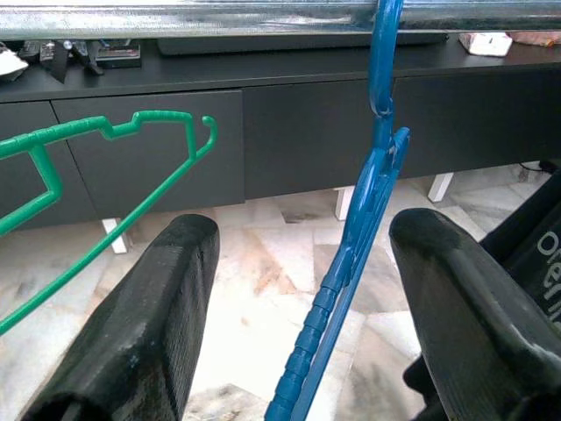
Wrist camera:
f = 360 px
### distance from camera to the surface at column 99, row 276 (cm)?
Approx. 100.8 cm

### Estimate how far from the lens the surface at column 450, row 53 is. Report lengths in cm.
Approx. 93.1 cm

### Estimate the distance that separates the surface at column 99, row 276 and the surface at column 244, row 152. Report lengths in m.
Approx. 0.560 m

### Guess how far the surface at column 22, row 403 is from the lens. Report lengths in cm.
Approx. 75.8 cm

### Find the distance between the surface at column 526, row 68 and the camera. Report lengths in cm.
Approx. 91.5 cm

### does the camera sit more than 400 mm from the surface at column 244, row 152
Yes

